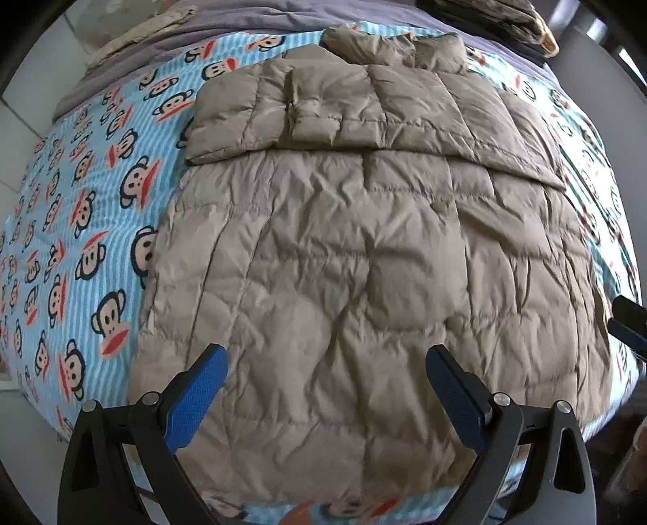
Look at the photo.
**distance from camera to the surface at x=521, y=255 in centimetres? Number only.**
18.3

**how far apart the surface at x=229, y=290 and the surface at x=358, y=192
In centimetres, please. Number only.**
13.4

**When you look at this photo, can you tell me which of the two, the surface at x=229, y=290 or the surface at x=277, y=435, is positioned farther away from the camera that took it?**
surface at x=229, y=290

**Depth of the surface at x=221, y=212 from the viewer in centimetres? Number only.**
20.4

